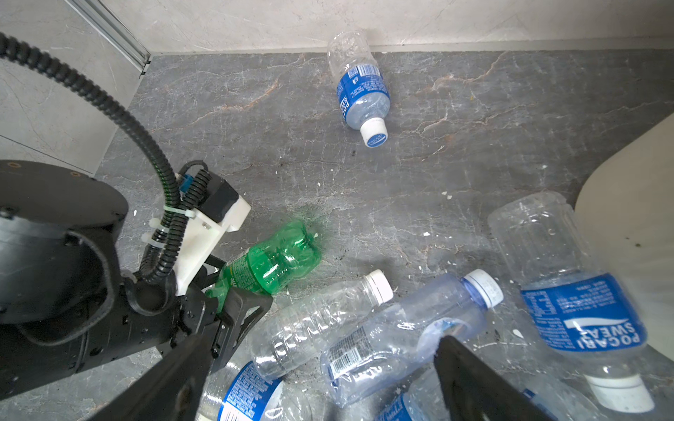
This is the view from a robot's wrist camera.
If the image were flipped so that left becomes right, which side of the bottle at (363, 97) would the white cap at (481, 279) be on, left or right? Answer: left
Imagine wiping the image blank with a sideways stroke beginning at the left border. Does the white cap at (481, 279) vanish ahead of the centre point? Answer: no
